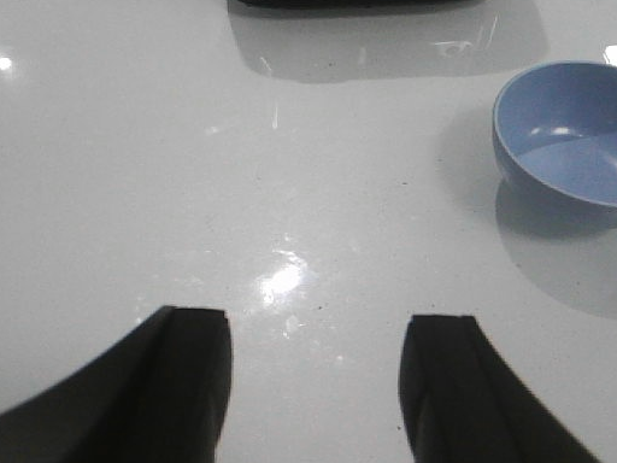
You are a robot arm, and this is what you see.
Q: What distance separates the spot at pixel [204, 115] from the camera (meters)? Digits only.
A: 0.484
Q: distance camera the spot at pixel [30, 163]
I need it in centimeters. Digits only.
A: 45.8
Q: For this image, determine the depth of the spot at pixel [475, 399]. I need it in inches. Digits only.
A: 3.5
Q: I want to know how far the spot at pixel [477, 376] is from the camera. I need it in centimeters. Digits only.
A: 9.5
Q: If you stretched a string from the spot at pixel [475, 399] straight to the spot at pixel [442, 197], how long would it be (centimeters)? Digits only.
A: 34.7
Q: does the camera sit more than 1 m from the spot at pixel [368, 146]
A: no
